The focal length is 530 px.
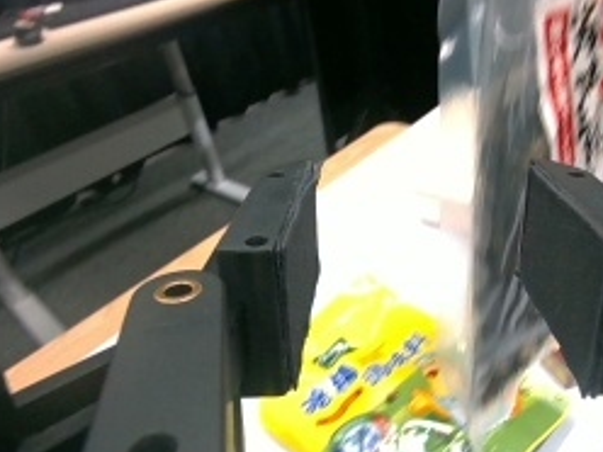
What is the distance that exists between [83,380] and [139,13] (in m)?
1.513

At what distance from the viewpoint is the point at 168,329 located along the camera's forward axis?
71 mm

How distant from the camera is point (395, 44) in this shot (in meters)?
1.509

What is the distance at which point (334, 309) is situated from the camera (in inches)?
17.66

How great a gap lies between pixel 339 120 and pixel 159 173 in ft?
3.202

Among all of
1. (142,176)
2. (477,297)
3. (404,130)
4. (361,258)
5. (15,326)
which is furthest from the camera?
(142,176)

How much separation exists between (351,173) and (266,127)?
2.003 meters

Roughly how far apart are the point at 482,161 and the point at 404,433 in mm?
231

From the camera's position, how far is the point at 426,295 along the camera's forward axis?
0.448 m

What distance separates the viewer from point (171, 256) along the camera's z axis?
1847 millimetres

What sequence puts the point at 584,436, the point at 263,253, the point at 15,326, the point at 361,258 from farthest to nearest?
the point at 15,326 → the point at 361,258 → the point at 584,436 → the point at 263,253

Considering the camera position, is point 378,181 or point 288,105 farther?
point 288,105

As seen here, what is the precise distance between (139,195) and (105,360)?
2.258m

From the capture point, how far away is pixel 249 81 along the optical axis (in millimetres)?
2690

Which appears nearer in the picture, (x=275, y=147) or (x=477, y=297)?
(x=477, y=297)

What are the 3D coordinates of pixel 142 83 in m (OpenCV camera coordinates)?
(-0.616, -0.564, 2.214)

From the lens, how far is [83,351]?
1.632 feet

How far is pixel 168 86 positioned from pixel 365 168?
5.931ft

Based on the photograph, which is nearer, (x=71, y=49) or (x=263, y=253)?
(x=263, y=253)

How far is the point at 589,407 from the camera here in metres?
0.324

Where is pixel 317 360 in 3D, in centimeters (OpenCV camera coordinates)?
(1.3, 10.2, 40.4)

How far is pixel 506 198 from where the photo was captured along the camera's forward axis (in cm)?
15.2

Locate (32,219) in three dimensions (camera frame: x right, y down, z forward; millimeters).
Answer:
(-970, -23, 2116)
